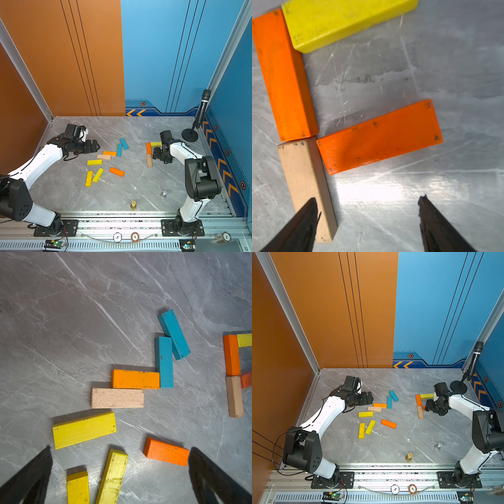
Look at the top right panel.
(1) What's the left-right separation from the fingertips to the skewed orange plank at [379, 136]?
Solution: 0.7 centimetres right
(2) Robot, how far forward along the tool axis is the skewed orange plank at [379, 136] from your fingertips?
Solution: About 2.7 centimetres
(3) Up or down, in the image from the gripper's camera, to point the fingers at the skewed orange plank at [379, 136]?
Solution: Up
